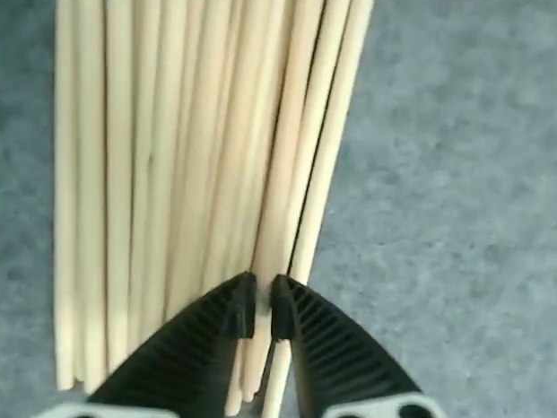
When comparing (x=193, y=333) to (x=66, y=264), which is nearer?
(x=193, y=333)

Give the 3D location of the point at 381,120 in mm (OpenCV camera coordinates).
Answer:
(34, -29, 132)

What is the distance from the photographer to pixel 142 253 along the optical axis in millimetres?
143

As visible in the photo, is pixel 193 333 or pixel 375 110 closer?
pixel 193 333

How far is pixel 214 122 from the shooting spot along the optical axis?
131 mm

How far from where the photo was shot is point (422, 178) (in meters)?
0.137

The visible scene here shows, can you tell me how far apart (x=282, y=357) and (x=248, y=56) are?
0.099 metres

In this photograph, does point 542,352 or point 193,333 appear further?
point 542,352

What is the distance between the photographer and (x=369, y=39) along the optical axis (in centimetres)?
12.6

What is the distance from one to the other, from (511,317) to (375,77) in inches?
4.07

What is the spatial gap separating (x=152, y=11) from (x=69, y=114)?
4.1 cm

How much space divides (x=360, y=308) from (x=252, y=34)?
99 millimetres

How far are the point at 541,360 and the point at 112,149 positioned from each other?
0.177 metres

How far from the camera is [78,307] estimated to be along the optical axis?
144mm

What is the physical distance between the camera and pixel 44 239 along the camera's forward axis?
5.50 inches

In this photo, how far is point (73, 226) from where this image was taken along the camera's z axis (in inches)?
5.40

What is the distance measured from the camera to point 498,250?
5.69 inches

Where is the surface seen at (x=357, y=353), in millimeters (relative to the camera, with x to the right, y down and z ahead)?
(18, 33, 93)

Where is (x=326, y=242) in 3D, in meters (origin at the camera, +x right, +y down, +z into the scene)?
(0.017, 0.012, 0.140)

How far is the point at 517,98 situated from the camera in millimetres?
133

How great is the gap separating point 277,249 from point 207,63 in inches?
2.55
